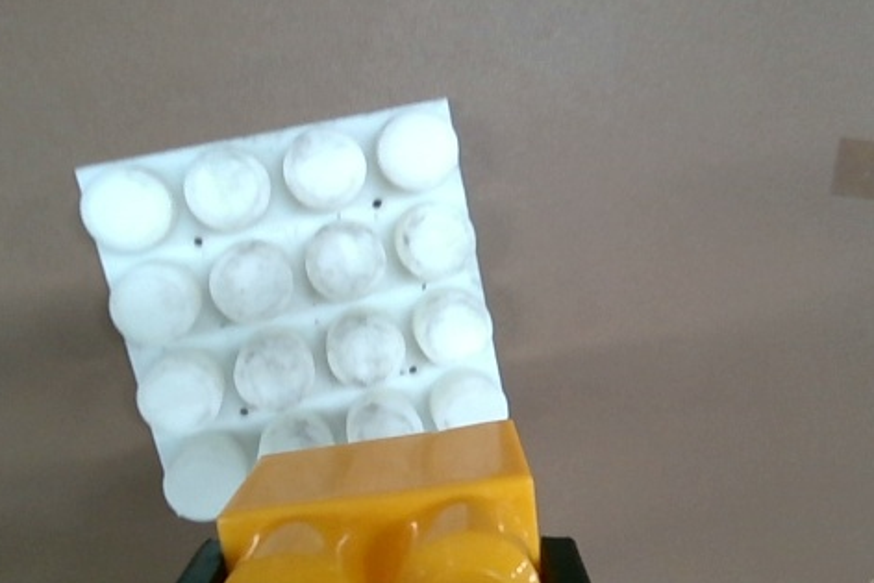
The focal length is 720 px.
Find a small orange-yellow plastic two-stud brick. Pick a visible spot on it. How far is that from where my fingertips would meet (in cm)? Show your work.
Where the fingertips would meet: pixel (392, 567), depth ≈ 16.4 cm
Small orange-yellow plastic two-stud brick: pixel (404, 537), depth ≈ 13.7 cm
Forward = object depth − fingertip depth = 13.7 − 16.4 = -2.7 cm
Right of the fingertips ≈ 0.4 cm
Down from the fingertips ≈ -1.6 cm
Straight-line distance = √(forward² + right² + down²) = √((-2.7)² + 0.4² + (-1.6)²) = 3.2 cm
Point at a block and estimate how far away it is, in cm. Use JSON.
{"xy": [293, 271], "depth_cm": 24.6}
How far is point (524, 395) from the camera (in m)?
0.285
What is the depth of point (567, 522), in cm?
29.8
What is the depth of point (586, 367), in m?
0.288
